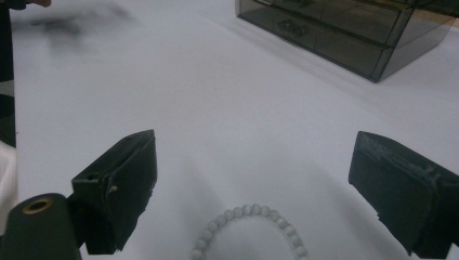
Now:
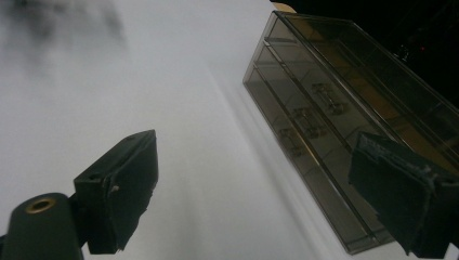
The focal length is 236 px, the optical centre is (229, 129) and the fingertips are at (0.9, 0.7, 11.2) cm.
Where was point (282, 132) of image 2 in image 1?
[281, 24]
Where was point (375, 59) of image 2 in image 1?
out of view
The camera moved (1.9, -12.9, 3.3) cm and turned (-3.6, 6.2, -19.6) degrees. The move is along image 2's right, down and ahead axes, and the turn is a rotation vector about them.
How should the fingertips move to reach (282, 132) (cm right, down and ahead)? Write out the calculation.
Same point in image 1: (281, 24)
Lens distortion: small
Corrected for the turn = (281, 24) rotated by (3.6, -6.2, 19.6) degrees = (291, 29)
Shift in y = 29 - 132 = -103 px
Pixels from centre = 29 - 129 = -100 px
Depth = (focal length × move down - pixels from centre × move ahead) / shift = (236 × (-12.9) - (-100) × 3.3) / (-103) = (-3044.4 - (-330)) / (-103) = -2714.4 / (-103) = 26.4 cm
Right of the camera = (x - centre x) × depth / focal length = (282 - 229) × 26.4 / 236 = 5.9 cm
Down from the camera = (y - centre y) × depth / focal length = (132 - 129) × 26.4 / 236 = 0.3 cm
From the fingertips = (right, down, depth) - fingertips = (5.9, 0.3, 26.4) - (0.9, 0.7, 11.2) = (5.0, -0.4, 15.2) cm
Would the fingertips close on that exact spot? no
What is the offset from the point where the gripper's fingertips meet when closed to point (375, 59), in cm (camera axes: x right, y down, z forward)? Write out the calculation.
Same point in image 1: out of view, so can't triangulate
Depth by eye ≈ 28.6 cm
Right of the camera ≈ 17.9 cm
Down from the camera ≈ -8.7 cm
From the fingertips = (right, down, depth) - fingertips = (17.9, -8.7, 28.6) - (0.9, 0.7, 11.2) = (17.0, -9.4, 17.4) cm
Would the fingertips close on that exact spot? no
